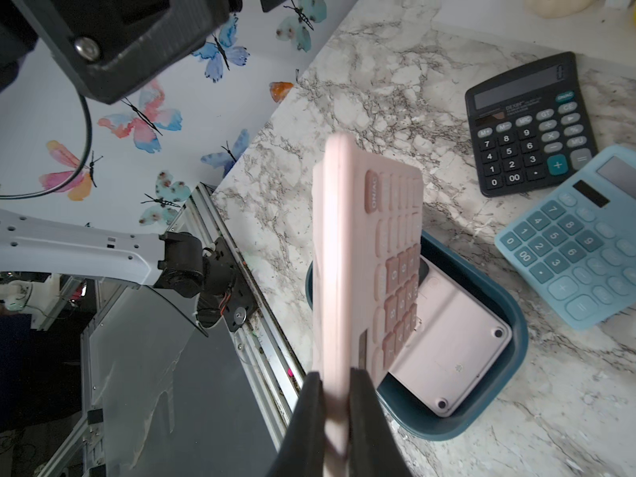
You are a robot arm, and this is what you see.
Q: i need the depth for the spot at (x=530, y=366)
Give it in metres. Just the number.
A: 0.273
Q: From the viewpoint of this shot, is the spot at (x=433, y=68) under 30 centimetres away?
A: no
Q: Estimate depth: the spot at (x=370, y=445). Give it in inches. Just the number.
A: 2.5
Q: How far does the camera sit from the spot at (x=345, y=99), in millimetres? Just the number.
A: 538
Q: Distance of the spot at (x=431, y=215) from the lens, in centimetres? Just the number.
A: 37.5
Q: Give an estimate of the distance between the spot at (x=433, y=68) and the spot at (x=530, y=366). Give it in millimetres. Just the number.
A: 433
